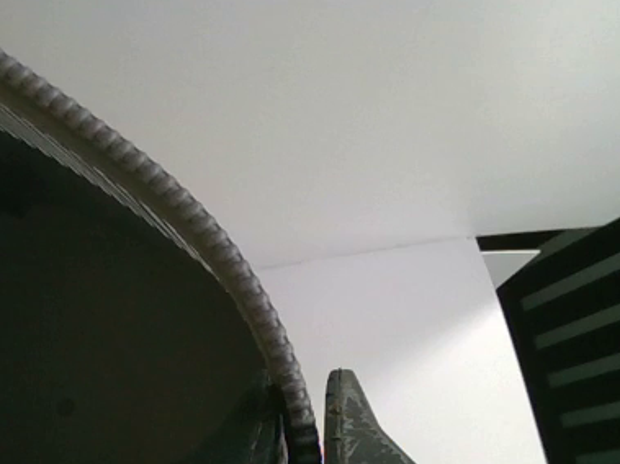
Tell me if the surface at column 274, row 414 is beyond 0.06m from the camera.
yes
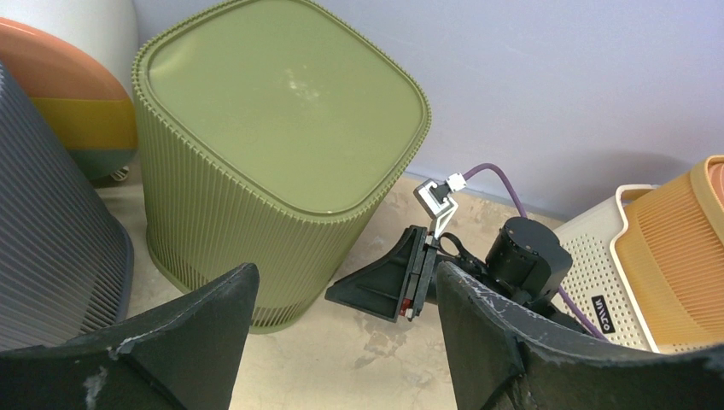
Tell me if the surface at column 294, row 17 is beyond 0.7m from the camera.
no
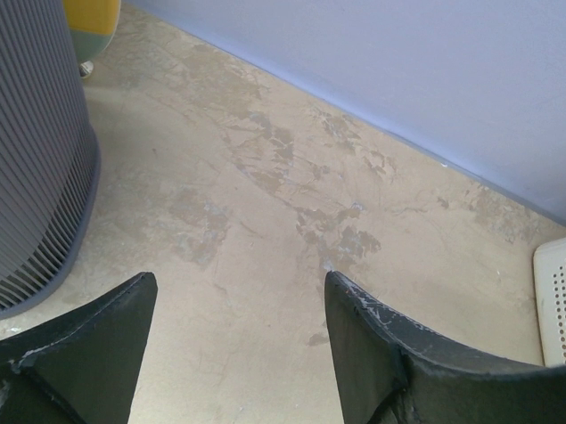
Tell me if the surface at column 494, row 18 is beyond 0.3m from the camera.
yes
